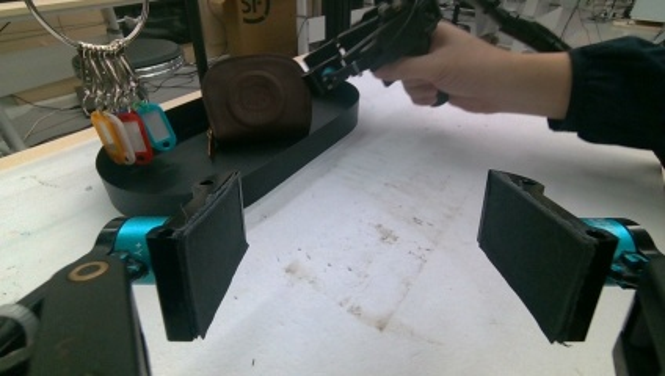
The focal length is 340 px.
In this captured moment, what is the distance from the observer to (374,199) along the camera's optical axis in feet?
0.95

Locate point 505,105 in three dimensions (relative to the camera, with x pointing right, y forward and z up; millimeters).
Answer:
(167, 327, 79)

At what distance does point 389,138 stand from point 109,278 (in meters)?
0.34

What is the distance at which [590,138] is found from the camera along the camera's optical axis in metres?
0.31

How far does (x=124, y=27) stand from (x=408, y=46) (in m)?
1.86

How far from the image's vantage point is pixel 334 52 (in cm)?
34.6

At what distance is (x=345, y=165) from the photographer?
33.1cm

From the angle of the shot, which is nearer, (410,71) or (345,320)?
(345,320)

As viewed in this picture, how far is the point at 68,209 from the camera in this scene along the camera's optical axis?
10.81 inches

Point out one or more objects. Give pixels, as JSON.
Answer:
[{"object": "key ring", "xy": [85, 24]}]

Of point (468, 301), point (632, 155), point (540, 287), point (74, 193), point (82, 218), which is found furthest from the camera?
point (632, 155)

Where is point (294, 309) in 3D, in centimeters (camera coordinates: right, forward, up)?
(-2.3, 20.4, -7.3)

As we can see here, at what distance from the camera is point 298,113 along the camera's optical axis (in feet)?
1.12

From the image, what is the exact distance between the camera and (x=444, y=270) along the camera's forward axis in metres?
0.23

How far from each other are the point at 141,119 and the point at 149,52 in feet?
3.04

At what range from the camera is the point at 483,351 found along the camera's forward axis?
0.18m

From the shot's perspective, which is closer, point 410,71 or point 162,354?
point 162,354

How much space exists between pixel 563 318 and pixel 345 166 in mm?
265
